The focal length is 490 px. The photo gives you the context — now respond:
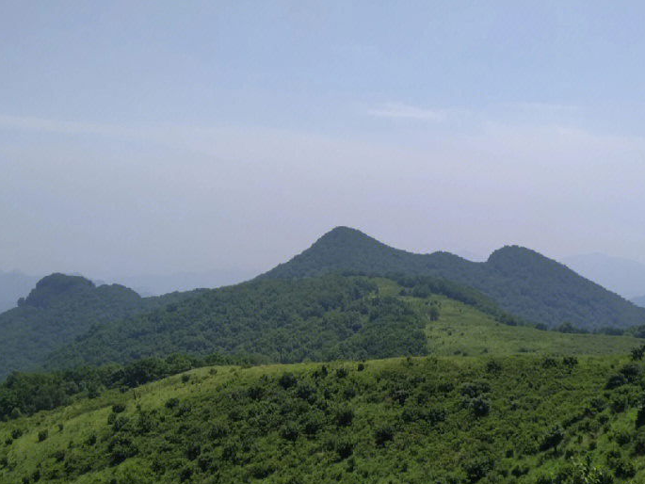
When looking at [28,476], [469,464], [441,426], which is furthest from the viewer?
[28,476]

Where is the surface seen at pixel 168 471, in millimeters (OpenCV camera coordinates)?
(-18702, 28716, 61073)

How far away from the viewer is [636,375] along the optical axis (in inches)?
2150

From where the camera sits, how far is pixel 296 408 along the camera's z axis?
67.0 meters

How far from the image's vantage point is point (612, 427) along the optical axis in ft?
149

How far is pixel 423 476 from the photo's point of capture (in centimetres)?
4764

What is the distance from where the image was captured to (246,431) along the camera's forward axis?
64.8m

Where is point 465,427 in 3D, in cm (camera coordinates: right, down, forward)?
(1717, 2233, 5499)

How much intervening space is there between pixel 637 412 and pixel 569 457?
9903 millimetres

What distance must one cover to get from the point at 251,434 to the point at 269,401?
7256 millimetres

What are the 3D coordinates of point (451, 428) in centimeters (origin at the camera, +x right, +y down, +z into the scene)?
(1551, 2257, 5521)

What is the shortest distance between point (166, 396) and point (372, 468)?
4286cm

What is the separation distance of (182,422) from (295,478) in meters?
25.3

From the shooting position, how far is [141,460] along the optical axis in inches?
2530

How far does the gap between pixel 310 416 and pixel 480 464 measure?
2484cm

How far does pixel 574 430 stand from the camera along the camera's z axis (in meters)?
46.8

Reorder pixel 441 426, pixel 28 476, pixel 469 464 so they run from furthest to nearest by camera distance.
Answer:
pixel 28 476, pixel 441 426, pixel 469 464

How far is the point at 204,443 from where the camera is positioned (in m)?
64.4

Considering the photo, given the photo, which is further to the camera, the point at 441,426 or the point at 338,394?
the point at 338,394

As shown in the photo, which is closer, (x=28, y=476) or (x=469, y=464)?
(x=469, y=464)

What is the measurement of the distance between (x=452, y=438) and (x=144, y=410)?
48.7m

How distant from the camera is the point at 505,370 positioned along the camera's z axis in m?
65.7

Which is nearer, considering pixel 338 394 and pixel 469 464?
pixel 469 464
